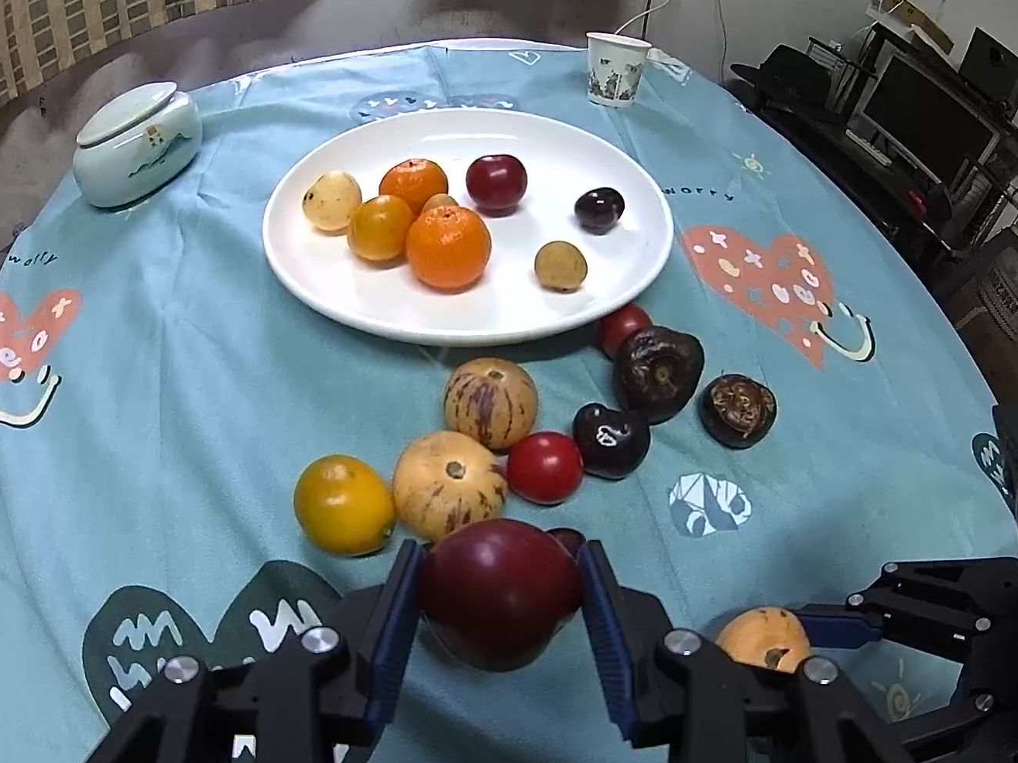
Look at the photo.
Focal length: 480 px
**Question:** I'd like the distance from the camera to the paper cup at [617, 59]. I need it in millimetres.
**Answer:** I'd estimate 375 millimetres.

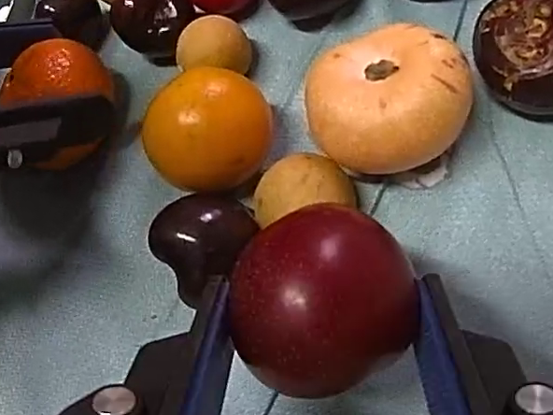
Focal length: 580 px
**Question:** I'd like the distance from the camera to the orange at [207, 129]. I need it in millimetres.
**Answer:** I'd estimate 153 millimetres.

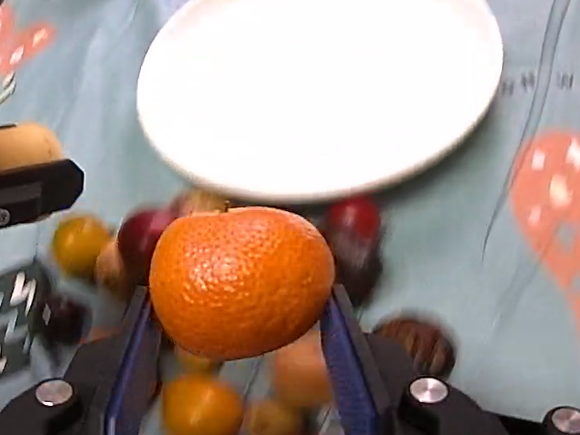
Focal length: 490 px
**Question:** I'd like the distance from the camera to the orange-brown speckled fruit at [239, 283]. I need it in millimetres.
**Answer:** I'd estimate 100 millimetres.

